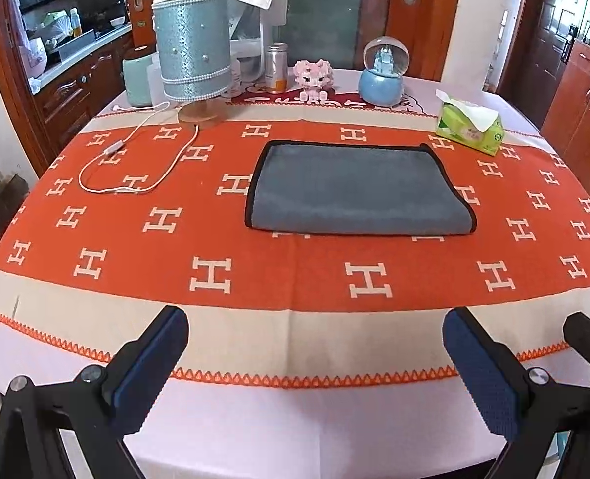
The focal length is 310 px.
the surface at 349,342–the surface at 147,304 distance: 21.7 cm
which farther the surface at 425,256 vs the surface at 178,406: the surface at 425,256
d(the surface at 425,256, the surface at 424,79): 67.5 cm
depth at the surface at 424,79: 74.9 cm
